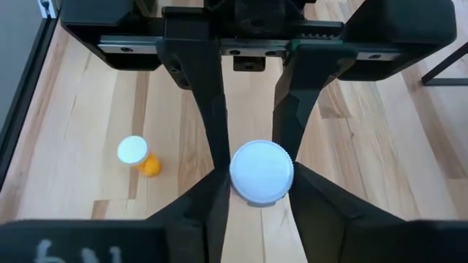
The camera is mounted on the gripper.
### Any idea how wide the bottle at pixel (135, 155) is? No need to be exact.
about 23 mm

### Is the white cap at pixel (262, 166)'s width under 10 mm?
no

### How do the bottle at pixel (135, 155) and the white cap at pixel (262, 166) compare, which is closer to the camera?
the white cap

